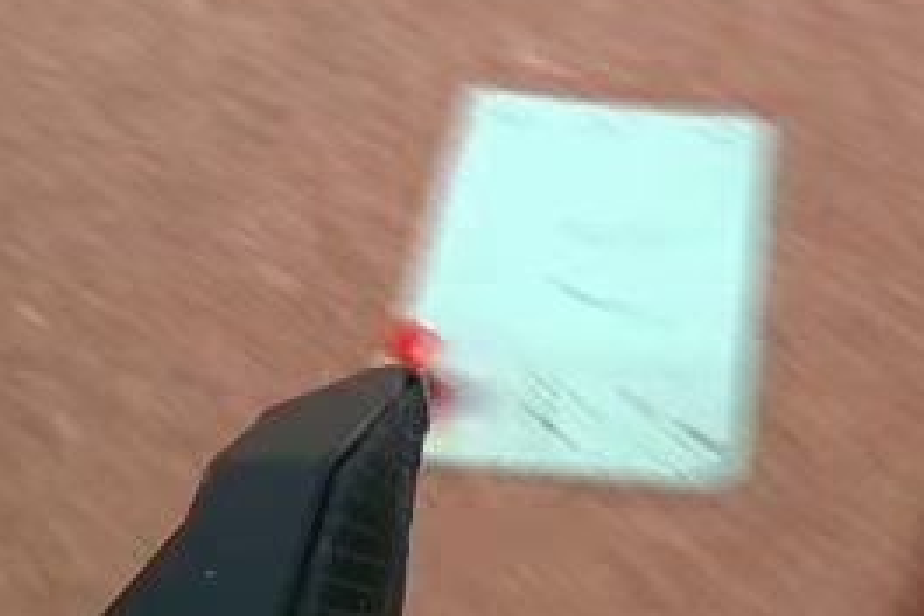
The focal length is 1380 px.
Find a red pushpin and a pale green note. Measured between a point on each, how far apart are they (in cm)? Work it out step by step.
Red pushpin: at (411, 337), depth ≈ 19.5 cm
Pale green note: at (589, 274), depth ≈ 20.4 cm
Gap in the image plane ≈ 2.7 cm
Depth gap = 20.4 - 19.5 = 0.9 cm
Straight-line distance = √(gap in the image plane² + depth gap²) = √(2.7² + 0.9²) = 2.8 cm
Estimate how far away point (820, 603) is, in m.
0.167
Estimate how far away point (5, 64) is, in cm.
23.6
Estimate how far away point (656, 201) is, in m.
0.215
